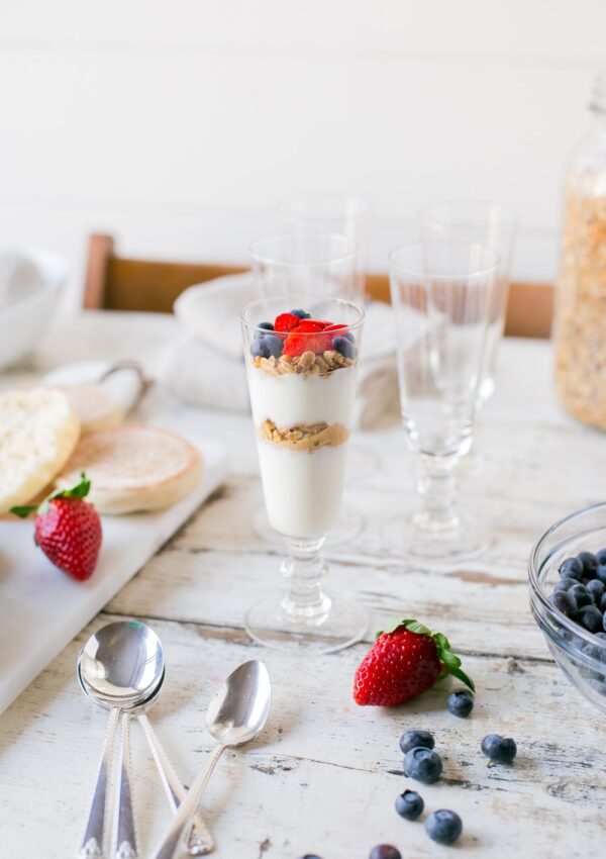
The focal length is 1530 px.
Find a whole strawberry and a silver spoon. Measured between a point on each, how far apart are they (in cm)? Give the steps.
Whole strawberry: pixel (404, 665), depth ~ 67.9 cm
Silver spoon: pixel (164, 769), depth ~ 64.0 cm
Offset in the image plane ~ 11.0 cm
Depth offset = 67.9 - 64.0 = 3.9 cm
Straight-line distance = sqrt(offset in the image plane**2 + depth offset**2) = sqrt(11.0**2 + 3.9**2) = 11.7 cm
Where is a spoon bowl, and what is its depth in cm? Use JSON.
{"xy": [240, 705], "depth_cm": 67.9}
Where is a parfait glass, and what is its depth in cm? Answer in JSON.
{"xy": [302, 462], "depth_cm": 72.3}
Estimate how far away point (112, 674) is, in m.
0.69
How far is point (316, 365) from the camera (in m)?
0.70
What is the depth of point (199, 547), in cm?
82.7
